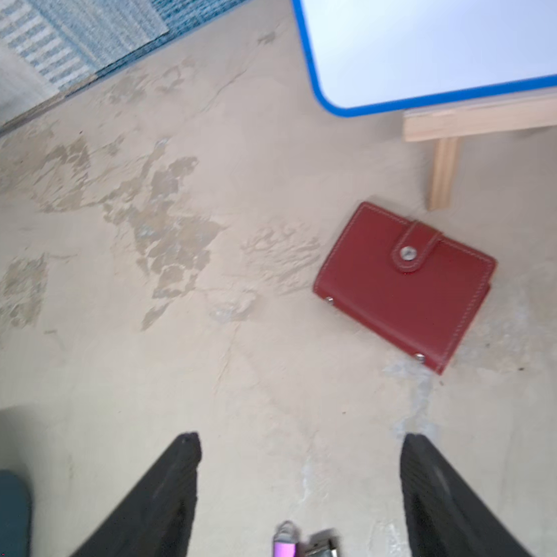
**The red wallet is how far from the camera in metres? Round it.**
~0.24 meters

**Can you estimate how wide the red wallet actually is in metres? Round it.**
~0.11 meters

